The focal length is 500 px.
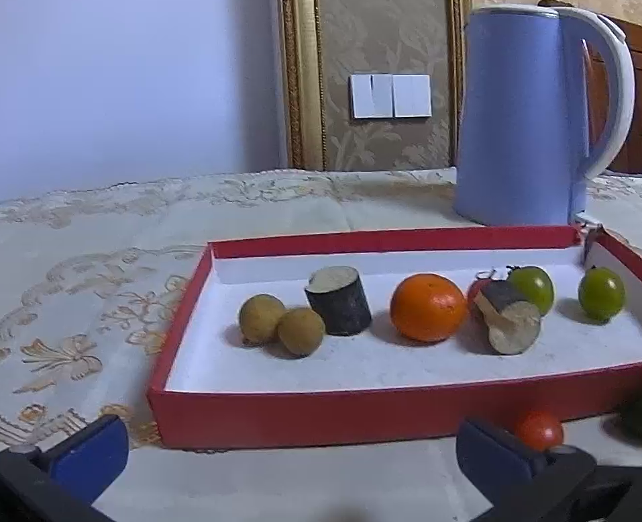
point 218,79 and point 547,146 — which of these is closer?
point 547,146

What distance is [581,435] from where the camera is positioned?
0.684 ft

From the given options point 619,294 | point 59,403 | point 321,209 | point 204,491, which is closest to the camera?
point 204,491

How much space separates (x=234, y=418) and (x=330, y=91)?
849 millimetres

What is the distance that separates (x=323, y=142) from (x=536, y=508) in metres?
0.953

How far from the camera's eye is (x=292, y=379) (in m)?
0.264

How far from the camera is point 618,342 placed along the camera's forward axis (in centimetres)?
28.0

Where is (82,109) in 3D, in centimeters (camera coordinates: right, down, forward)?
(-48.5, -32.0, 91.8)

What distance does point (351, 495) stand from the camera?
7.38 inches

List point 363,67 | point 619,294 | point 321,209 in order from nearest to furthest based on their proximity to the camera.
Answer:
point 619,294
point 321,209
point 363,67

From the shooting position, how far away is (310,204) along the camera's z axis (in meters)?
0.575

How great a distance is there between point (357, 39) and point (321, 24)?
7.8 cm

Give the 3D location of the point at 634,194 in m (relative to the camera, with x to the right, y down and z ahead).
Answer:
(0.462, -0.105, 0.630)

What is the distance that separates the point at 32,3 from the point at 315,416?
1.038 meters

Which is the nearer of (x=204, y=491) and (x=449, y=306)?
(x=204, y=491)

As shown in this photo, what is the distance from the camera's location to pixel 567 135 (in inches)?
17.60

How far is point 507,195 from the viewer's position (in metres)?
0.477

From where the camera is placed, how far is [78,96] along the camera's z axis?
0.905 metres

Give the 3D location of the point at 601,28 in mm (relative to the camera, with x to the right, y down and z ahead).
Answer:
(264, -221, 379)

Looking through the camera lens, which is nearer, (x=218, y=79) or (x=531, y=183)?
(x=531, y=183)

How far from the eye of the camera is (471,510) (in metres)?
0.175

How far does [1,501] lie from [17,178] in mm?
1055

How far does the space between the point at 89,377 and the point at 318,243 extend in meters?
0.191
